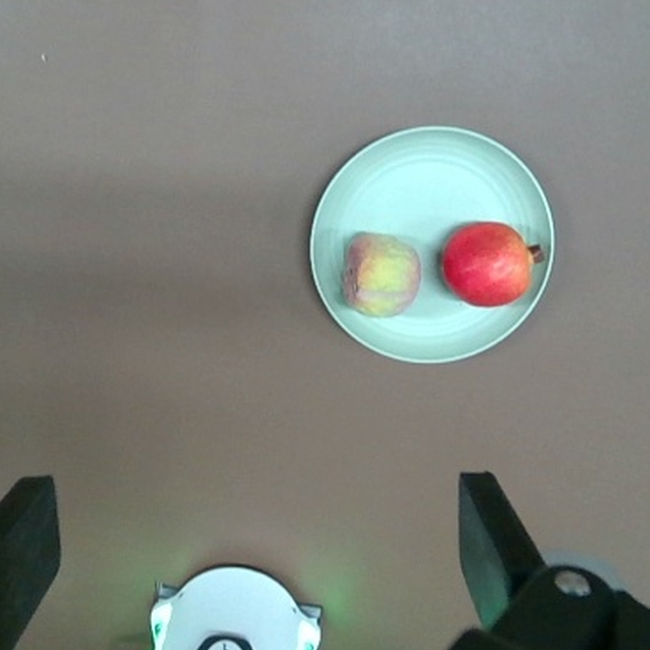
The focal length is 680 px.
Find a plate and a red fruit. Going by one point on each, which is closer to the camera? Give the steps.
Plate: at (423, 182), depth ≈ 63.5 cm
Red fruit: at (488, 261), depth ≈ 57.3 cm
Compare the depths: 57.3 < 63.5
Closer to the camera: red fruit
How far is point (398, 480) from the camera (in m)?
0.707
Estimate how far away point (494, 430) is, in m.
0.690
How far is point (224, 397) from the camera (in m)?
0.696
